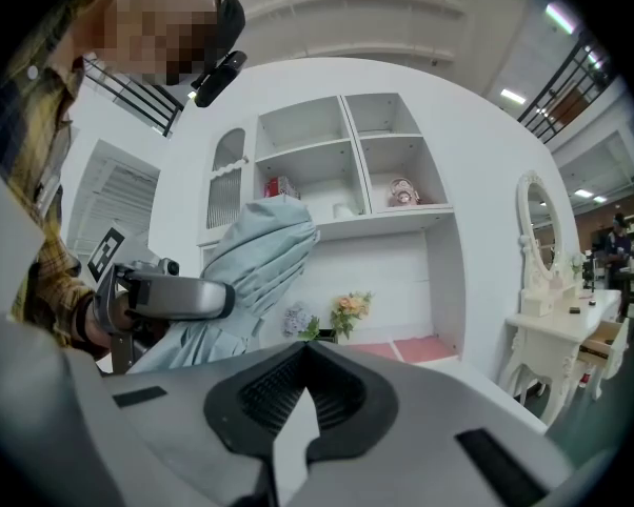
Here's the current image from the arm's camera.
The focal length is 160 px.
- Along the viewing direction, how far away is the point at x=175, y=178? Round it.
- 0.99 m
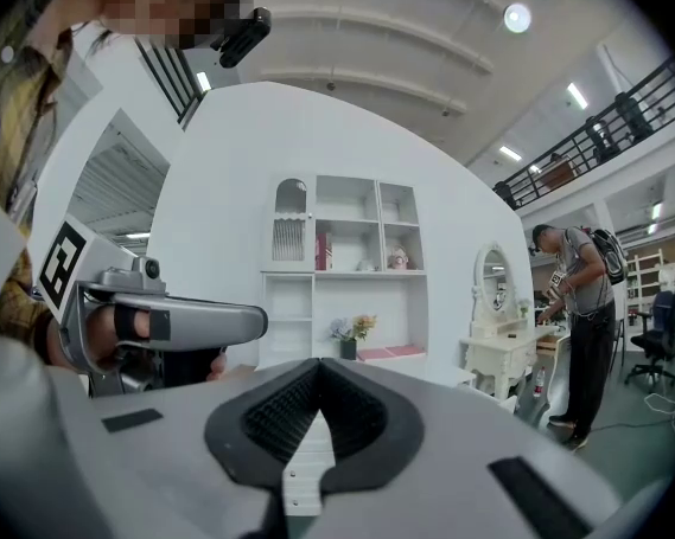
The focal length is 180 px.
- Along the viewing direction, how far away is the point at x=288, y=357? Round it.
- 1.00 m
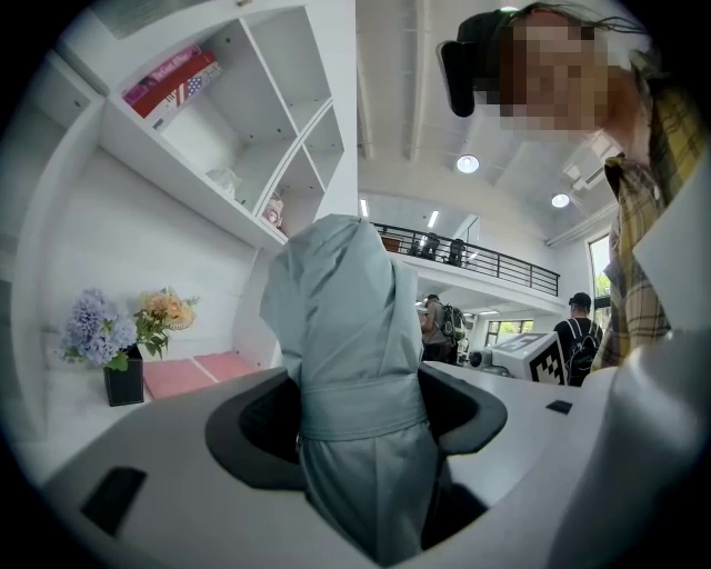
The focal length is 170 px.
- Along the viewing direction, how far away is the point at x=351, y=375? Round it.
- 0.08 m
